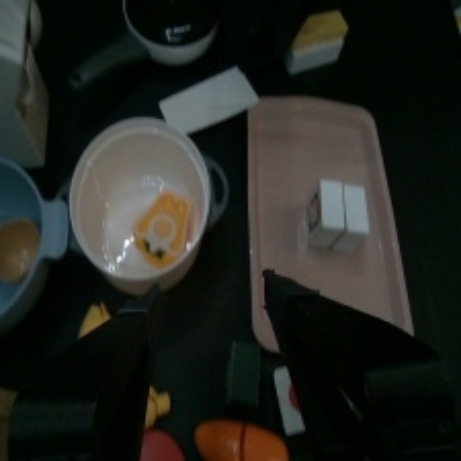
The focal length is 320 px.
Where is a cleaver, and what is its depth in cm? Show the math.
Position in the image: (207, 101)
Opposite edges: (199, 82), (217, 121)
Apparent size = √((217 − 199)² + (121 − 82)²) = 43 px
Actual size ≈ 4.9 cm
Distance = focal length × actual size / apparent size = 320 × 4.9 / 43 = 36.5 cm
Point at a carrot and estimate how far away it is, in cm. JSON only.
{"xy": [242, 453], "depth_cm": 23.7}
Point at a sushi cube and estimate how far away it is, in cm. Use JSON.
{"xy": [339, 214], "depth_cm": 30.4}
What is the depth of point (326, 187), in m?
0.311
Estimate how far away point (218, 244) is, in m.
0.336
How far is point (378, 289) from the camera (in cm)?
32.5
